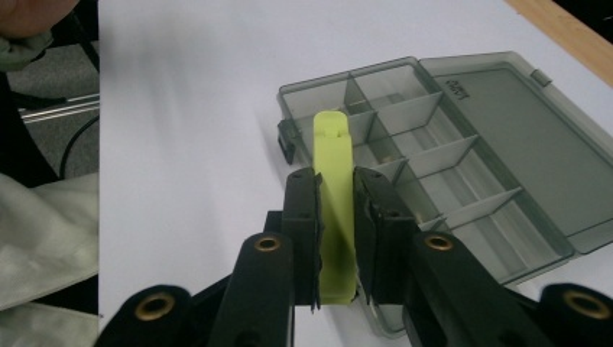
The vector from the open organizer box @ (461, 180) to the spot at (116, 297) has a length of 27.3 cm.
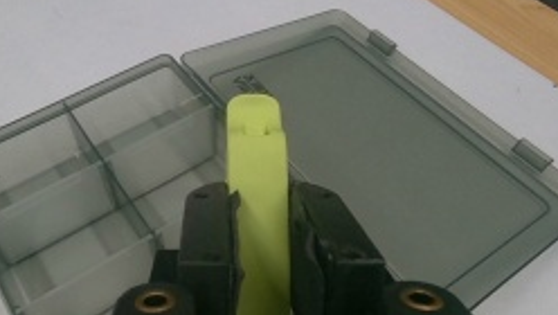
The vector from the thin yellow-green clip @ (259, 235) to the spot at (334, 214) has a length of 1.4 cm.
